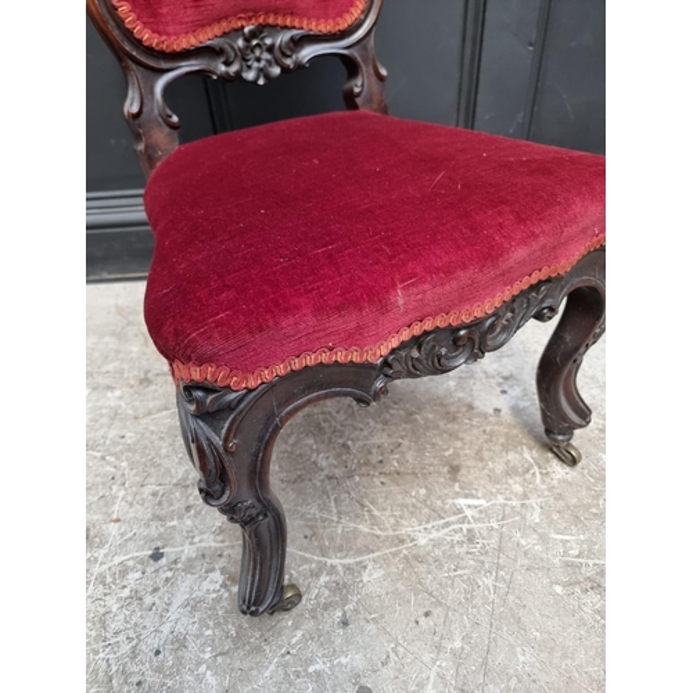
**Question:** Compute the norm of the vector from the gold braid trim at (369, 351) to the seat cushion at (352, 237). Report lengths in inches.
**Answer:** Approximately 4.5 in

**Question:** Quick one: depth of the seat cushion at (352, 237) (inches)?
**Answer:** Approximately 28.5 in

**Question:** Straight-line distance, the chair leg at (247, 465) to point (164, 316) (inches)?
**Answer:** Approximately 7.1 in

**Question:** distance from camera to the carved wooden frame at (435, 352) (inches)?
**Answer:** Approximately 31.6 in

**Question:** What distance separates the gold braid trim at (369, 351) from the camera (inches)?
**Answer:** Approximately 28.6 in

**Question:** Please tell me whether point (359, 510) or point (164, 316) is farther from the camera.
**Answer:** Point (359, 510)

**Question:** Find the distance between the carved wooden frame at (435, 352) and point (359, 510). Report lengths in inches.
**Answer:** Approximately 15.3 in

